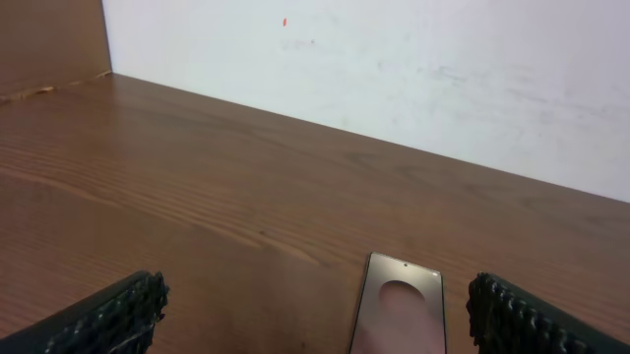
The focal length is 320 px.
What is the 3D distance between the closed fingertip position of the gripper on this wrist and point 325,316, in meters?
0.196

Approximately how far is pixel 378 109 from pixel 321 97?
0.107m

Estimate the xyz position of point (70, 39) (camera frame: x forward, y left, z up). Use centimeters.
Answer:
(54.9, 42.9, 23.9)

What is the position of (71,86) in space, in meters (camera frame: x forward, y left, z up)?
(0.560, 0.436, 0.162)

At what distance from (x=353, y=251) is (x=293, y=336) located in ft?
0.391

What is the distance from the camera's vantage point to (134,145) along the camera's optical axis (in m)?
0.439

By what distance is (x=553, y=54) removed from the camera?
0.491 meters

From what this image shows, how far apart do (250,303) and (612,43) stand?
61.6 centimetres

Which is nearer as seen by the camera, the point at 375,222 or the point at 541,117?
the point at 375,222

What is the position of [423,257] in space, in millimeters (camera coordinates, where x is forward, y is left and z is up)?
(357, -119, -89)

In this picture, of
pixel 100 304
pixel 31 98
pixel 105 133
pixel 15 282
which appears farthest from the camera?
pixel 31 98

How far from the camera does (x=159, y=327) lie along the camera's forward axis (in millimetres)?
238

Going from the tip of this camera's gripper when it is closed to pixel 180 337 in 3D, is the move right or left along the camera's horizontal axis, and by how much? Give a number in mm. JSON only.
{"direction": "left", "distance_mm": 100}

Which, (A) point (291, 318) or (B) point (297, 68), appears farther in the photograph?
(B) point (297, 68)

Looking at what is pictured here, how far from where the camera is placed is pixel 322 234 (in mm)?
357

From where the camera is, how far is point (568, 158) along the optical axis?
1.858 feet

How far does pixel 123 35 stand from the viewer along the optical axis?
1.979 feet

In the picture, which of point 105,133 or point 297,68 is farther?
point 297,68

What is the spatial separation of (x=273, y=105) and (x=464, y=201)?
377 mm

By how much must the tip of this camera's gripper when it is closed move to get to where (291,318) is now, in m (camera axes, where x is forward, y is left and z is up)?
(0.170, 0.020, -0.084)

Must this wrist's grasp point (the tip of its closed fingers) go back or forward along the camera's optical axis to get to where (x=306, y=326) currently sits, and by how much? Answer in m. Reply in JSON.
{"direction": "forward", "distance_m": 0.166}

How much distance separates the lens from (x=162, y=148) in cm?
44.3

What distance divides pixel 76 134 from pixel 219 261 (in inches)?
12.15

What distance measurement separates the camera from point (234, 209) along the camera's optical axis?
1.198 feet

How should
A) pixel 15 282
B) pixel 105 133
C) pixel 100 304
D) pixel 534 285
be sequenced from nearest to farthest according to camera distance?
pixel 100 304 < pixel 15 282 < pixel 534 285 < pixel 105 133

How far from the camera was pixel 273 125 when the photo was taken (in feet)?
1.892

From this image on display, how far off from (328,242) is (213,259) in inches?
4.75
